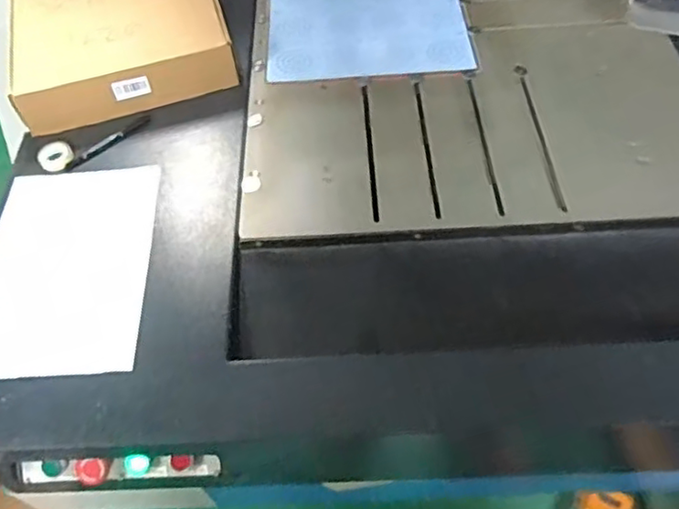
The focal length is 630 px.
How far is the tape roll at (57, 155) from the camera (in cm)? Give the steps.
Opposite edges: (36, 156), (74, 156)
Physical size ≈ 5.4 cm
Size in pixels = 74 − 36 = 38 px
Distance from the camera = focal length × physical size / size in pixels = 630 × 5.4 / 38 = 89.5 cm
